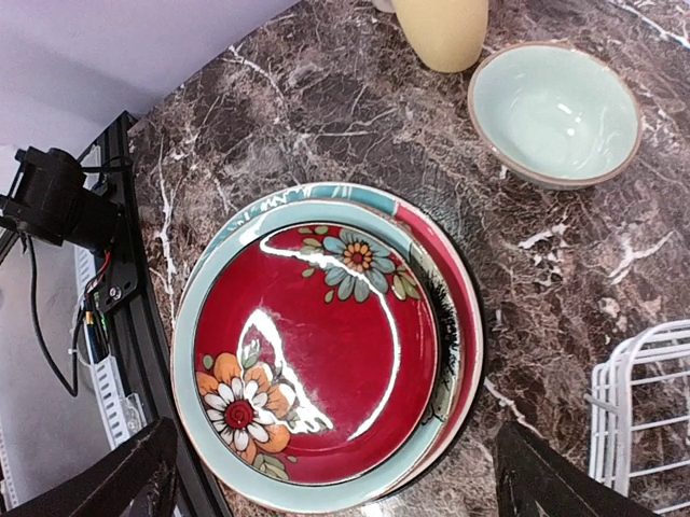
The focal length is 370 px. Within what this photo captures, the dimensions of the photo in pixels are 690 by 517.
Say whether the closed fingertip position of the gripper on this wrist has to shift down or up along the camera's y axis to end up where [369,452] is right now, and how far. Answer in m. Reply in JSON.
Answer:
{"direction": "down", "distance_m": 0.053}

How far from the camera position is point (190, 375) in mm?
228

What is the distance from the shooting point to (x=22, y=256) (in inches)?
19.34

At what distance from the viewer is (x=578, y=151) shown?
207 mm

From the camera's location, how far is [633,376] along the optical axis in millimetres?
183

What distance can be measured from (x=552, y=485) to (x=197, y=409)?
8.44 inches

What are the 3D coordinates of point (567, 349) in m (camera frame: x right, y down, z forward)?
(0.154, 0.060, 0.207)

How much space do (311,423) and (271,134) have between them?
267 mm

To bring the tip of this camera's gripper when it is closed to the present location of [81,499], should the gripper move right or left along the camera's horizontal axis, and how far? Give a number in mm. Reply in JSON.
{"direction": "left", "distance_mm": 51}

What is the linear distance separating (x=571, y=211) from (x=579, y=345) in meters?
0.10

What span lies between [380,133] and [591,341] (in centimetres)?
23.3

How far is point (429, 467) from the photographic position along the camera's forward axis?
18.2 centimetres

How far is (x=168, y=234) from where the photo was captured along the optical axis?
35.6cm

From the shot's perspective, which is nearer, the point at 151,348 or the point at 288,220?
the point at 288,220

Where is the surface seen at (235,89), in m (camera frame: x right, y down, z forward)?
(-0.115, -0.197, 0.389)

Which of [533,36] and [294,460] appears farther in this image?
[533,36]

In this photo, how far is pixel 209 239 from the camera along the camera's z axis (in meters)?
0.33

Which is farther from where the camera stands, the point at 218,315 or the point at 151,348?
the point at 151,348

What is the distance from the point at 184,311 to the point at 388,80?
0.27 meters

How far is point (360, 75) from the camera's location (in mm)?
331

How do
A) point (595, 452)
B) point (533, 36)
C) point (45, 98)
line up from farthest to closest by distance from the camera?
1. point (45, 98)
2. point (533, 36)
3. point (595, 452)

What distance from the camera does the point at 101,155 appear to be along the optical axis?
0.46 m

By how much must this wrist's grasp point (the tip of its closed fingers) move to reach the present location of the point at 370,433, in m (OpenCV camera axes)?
(0.019, 0.043, 0.093)

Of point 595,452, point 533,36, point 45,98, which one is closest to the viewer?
point 595,452

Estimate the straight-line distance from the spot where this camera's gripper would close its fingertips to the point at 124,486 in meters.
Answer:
0.06

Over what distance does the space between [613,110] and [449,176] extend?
13.6 cm

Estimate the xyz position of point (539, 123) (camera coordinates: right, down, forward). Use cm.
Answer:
(14.8, -9.8, 22.6)
